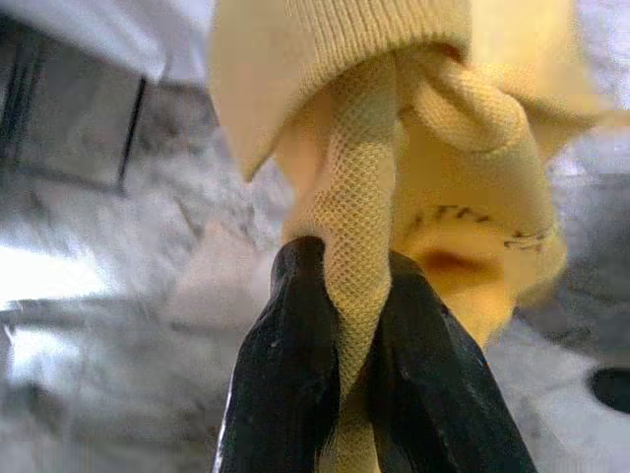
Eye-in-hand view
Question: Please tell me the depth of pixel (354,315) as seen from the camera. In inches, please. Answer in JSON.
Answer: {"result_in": 2.6}

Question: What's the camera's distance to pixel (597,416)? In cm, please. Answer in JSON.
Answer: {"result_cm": 62.5}

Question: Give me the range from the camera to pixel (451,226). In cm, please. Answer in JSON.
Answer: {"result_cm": 12.3}

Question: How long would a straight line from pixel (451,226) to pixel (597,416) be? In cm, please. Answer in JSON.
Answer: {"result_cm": 70.2}

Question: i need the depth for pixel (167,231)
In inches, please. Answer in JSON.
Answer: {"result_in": 42.4}

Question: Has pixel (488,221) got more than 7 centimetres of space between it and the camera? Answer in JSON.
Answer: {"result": true}

